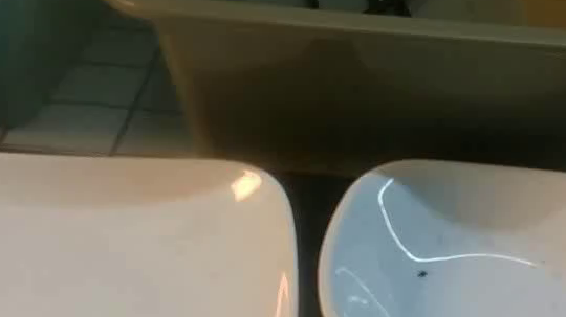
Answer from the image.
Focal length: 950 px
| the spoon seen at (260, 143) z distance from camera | no spoon visible |
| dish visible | yes |
